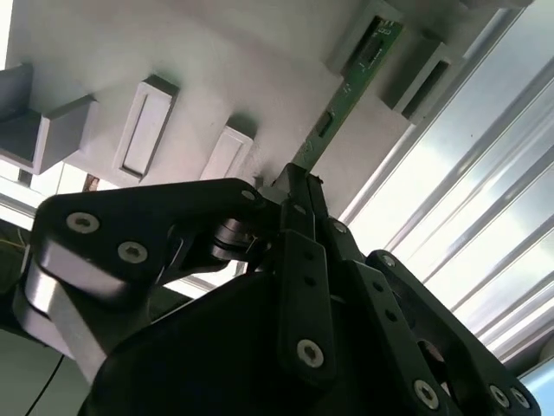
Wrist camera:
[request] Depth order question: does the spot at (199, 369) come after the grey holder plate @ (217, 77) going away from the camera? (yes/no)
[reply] No
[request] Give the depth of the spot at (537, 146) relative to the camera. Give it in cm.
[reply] 20.2 cm
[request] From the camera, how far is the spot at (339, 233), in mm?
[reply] 128 mm
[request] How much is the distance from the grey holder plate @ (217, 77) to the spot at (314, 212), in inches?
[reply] 3.7 in
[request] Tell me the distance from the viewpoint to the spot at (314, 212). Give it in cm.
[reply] 13.5 cm
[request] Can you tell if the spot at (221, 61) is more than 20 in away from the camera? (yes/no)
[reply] No
